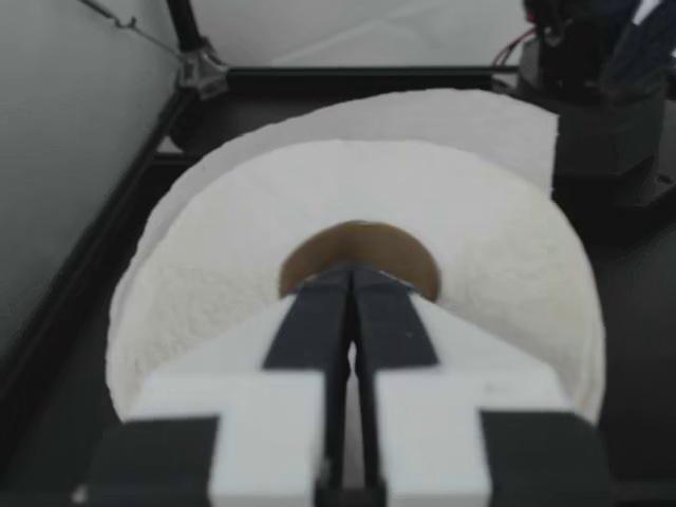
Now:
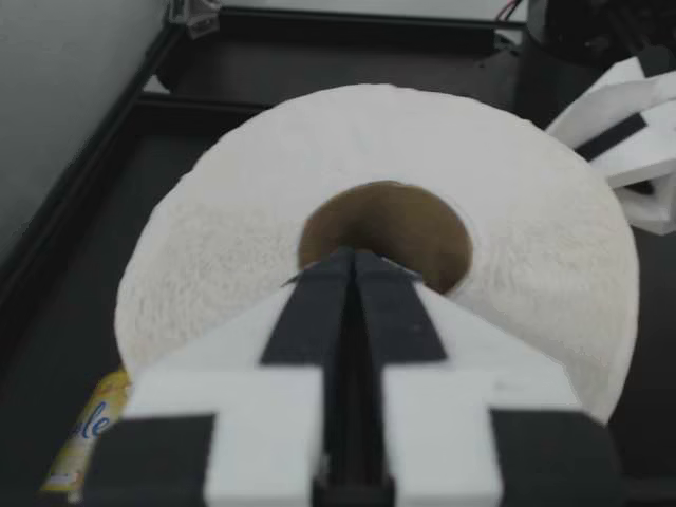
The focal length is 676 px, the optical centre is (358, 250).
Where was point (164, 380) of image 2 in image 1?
on the gripper
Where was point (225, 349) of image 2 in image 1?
on the gripper
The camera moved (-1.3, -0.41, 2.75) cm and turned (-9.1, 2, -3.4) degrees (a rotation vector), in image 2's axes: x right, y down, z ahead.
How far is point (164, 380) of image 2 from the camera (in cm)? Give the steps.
In image 1: it moves with the camera, so can't triangulate
Depth by eye ≈ 6.8 cm
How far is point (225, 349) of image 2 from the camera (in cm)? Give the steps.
In image 1: it moves with the camera, so can't triangulate
Depth by eye ≈ 7.5 cm
